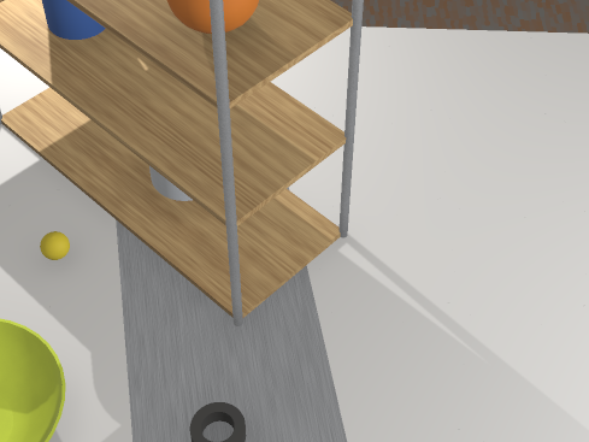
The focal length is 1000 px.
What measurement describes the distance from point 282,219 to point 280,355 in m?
0.176

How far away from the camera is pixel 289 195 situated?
3.866 feet

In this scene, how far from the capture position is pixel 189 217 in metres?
1.157

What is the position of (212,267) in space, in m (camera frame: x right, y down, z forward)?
(-0.090, 0.051, 1.112)

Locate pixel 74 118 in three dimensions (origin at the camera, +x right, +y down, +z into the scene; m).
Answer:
(-0.274, -0.128, 1.257)

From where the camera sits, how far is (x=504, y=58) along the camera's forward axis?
4.417 feet

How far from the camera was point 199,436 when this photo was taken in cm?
97.2

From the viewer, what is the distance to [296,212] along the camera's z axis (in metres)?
1.162

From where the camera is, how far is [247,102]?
1.054 m

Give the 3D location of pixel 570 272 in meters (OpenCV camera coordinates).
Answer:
(0.311, 0.059, 1.117)

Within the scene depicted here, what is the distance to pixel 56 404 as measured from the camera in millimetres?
980

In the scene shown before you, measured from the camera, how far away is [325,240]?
1.136 metres

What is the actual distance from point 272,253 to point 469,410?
0.277 m

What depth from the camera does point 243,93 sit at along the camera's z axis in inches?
33.03
